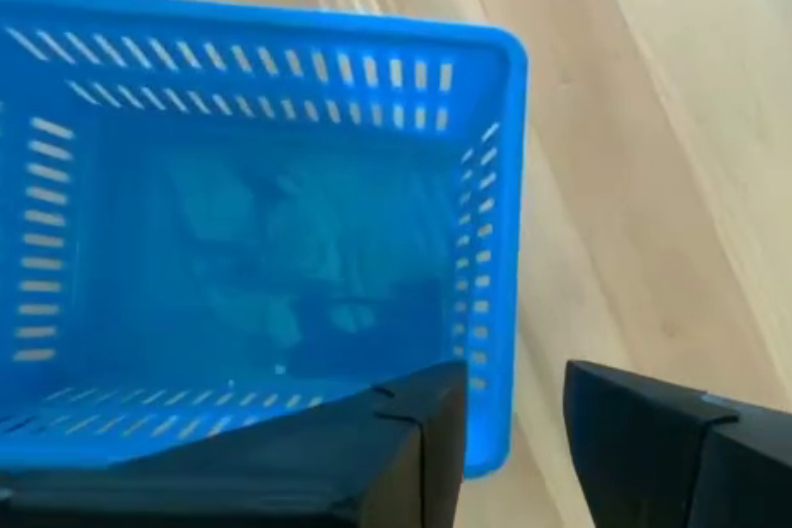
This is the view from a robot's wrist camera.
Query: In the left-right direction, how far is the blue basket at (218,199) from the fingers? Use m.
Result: Left 0.096 m
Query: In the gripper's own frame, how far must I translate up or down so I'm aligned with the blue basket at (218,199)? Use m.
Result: Up 0.021 m
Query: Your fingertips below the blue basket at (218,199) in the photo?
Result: Yes
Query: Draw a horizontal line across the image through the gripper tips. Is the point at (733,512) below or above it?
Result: Below
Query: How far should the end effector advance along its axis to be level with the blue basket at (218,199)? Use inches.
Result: 3.6 in
